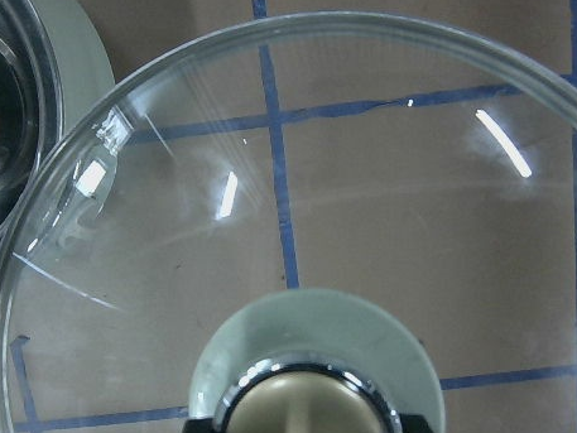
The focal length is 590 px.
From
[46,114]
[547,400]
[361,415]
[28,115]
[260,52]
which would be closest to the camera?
[361,415]

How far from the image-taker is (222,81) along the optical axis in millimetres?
447

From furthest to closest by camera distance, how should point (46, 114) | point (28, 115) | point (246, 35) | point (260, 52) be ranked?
1. point (260, 52)
2. point (28, 115)
3. point (46, 114)
4. point (246, 35)

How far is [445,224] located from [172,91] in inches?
12.28

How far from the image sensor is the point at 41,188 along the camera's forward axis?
0.683ft

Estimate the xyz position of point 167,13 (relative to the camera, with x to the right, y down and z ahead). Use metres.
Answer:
(-0.092, -0.155, 0.449)

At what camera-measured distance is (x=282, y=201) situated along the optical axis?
1.560 ft

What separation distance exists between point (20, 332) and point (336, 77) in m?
0.316

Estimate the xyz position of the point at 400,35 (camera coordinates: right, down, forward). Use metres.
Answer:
(0.037, -0.060, 0.201)

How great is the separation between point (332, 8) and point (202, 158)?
0.492 ft

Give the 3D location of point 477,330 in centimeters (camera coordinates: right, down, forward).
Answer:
(15.6, 9.4, 48.9)

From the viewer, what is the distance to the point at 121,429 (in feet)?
1.463

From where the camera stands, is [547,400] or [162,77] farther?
[547,400]

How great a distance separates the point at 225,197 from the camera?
462 millimetres

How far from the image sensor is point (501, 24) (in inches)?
17.92

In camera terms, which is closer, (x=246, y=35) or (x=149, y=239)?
(x=246, y=35)

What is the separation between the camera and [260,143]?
1.523ft

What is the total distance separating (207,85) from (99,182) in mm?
233

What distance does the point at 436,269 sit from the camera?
48.2 cm

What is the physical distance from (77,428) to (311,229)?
0.778 feet

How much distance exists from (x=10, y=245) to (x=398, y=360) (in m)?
0.140

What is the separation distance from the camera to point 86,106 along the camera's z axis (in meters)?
0.361

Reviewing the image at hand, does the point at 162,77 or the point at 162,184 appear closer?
the point at 162,77
